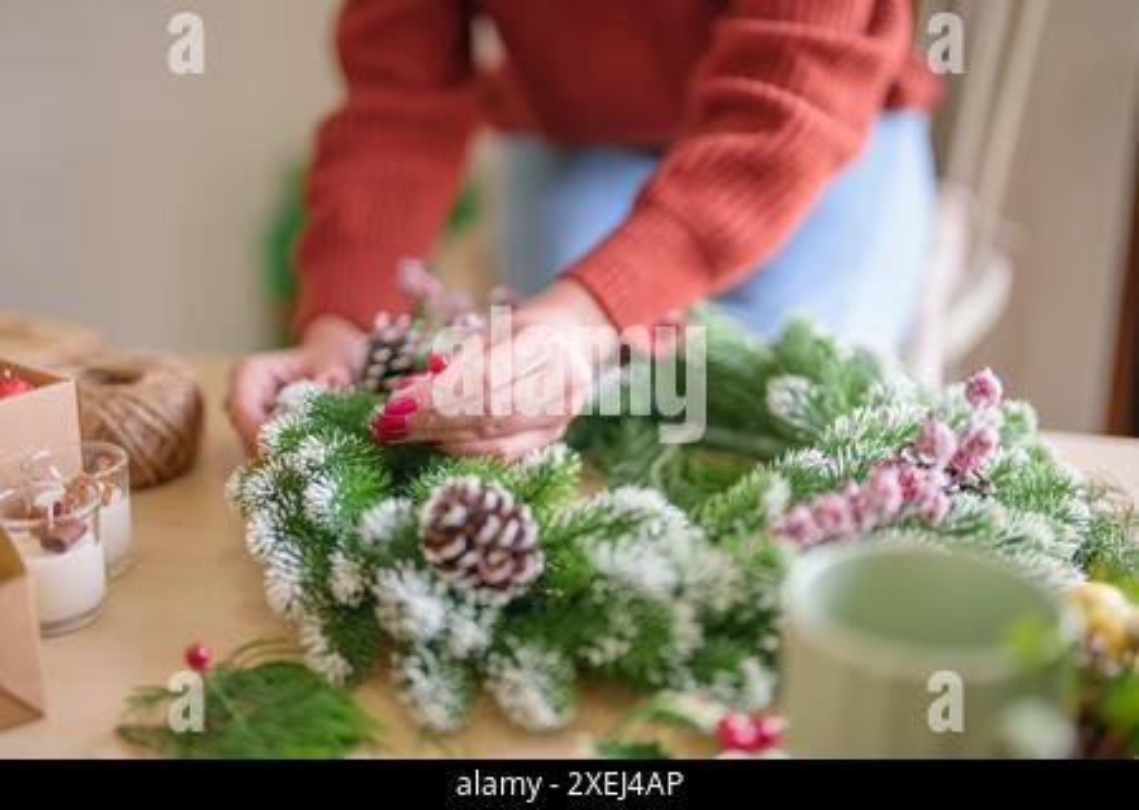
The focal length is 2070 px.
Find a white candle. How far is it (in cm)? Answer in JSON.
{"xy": [67, 580], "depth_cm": 85.2}
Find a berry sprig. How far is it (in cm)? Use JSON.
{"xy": [907, 477], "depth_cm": 80.3}
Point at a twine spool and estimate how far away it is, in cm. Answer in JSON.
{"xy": [143, 411], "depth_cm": 99.7}
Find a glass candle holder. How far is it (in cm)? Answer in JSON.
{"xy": [112, 502], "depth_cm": 90.6}
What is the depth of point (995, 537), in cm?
79.6
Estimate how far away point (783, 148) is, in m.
1.087
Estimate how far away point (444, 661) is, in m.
0.793
